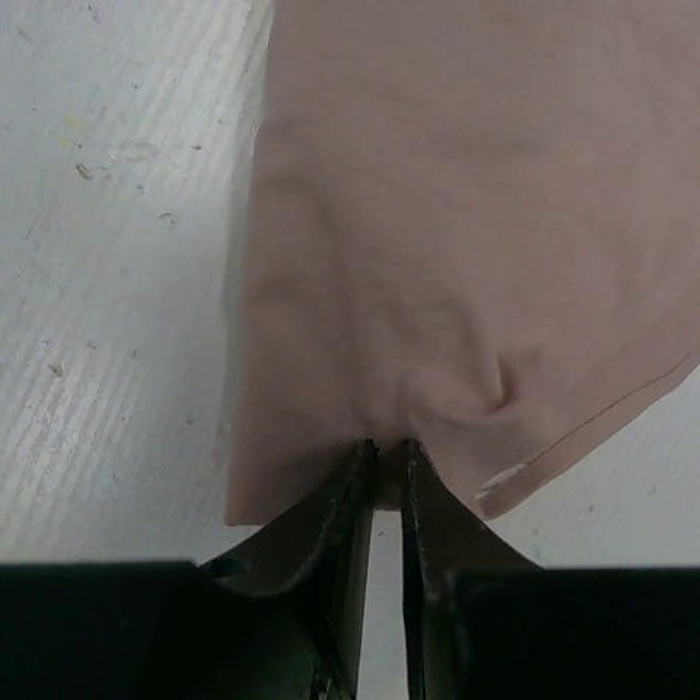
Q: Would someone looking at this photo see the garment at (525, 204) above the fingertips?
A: Yes.
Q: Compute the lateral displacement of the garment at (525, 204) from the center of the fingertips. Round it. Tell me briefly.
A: Something like 4 centimeters to the right.
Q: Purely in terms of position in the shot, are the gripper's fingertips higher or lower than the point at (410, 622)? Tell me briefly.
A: In the shot, the gripper's fingertips appear higher than the point at (410, 622).
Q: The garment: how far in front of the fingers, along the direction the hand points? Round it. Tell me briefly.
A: 5 centimeters.
